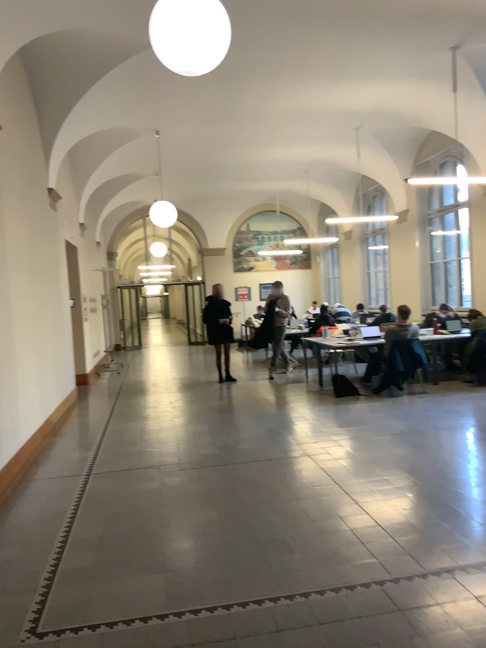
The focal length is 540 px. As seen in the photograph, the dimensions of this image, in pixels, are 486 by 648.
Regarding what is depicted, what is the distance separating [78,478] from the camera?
183 inches

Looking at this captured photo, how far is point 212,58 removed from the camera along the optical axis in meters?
3.33

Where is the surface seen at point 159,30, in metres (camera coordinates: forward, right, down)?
(3.11, -0.48, -1.65)

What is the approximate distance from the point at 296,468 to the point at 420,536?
1492 millimetres

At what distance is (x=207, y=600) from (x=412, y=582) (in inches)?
41.6

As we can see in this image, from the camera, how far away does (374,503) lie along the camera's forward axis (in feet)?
12.5

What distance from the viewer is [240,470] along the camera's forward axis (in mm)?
4652

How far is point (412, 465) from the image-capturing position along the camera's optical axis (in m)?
4.50

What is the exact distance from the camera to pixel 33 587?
2932 millimetres

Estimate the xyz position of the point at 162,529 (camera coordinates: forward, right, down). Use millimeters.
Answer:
(3578, -531, 1409)

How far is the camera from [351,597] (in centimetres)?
267

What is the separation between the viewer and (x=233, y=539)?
11.1 feet

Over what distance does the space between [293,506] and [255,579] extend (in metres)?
1.00

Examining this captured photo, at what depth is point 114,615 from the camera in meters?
2.64

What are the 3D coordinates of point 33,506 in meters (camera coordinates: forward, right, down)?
(4.08, -1.58, 1.43)
